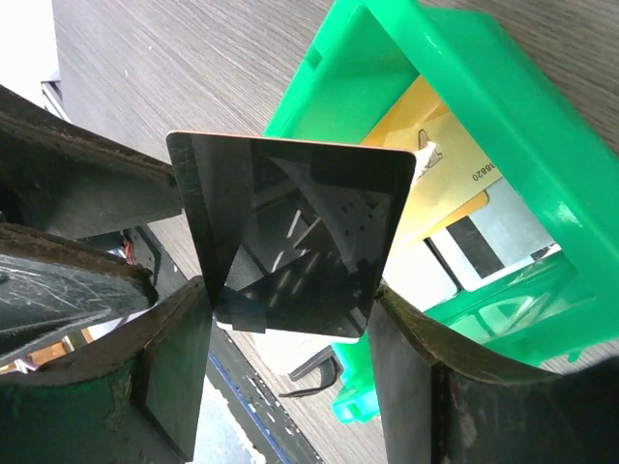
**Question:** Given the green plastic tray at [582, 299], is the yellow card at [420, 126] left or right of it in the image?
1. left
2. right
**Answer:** 1

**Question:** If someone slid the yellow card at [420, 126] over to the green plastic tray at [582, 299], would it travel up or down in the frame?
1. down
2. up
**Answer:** 1

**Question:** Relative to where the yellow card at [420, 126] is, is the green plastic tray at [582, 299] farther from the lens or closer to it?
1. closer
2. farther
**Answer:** 1

